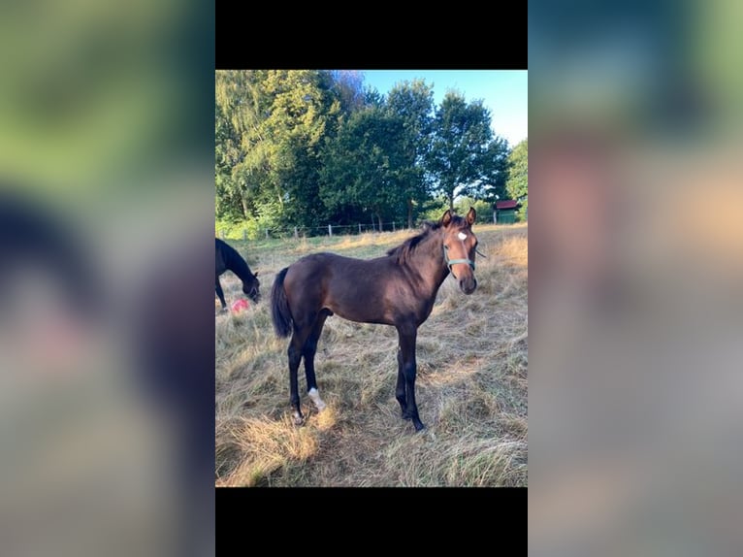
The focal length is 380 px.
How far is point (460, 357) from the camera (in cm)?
238.2
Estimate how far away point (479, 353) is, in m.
2.382
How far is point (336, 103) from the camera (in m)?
2.183
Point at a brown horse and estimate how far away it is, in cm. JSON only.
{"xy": [371, 298], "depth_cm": 223.2}
